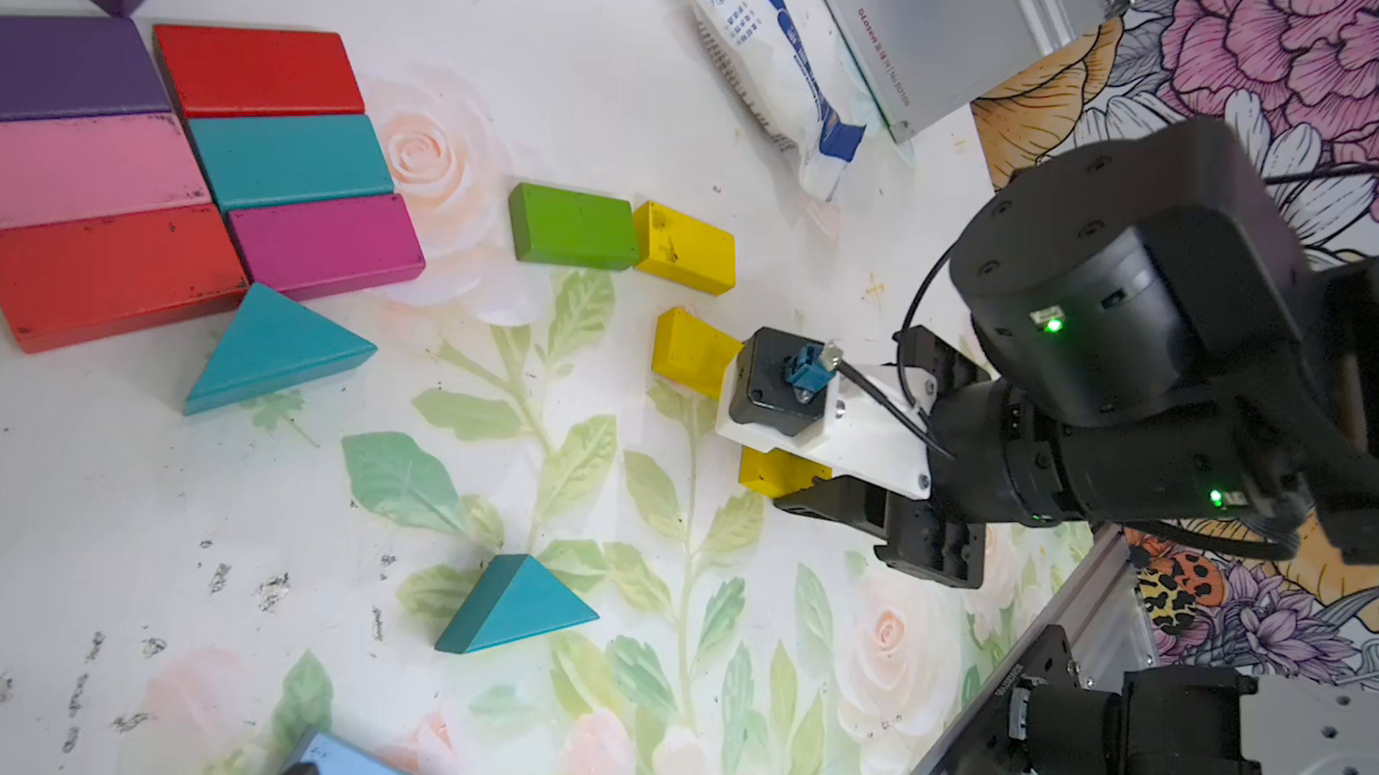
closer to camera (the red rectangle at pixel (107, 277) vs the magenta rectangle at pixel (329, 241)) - the red rectangle
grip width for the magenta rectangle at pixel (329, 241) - 3.2 cm
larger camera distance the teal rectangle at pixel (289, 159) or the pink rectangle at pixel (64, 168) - the teal rectangle
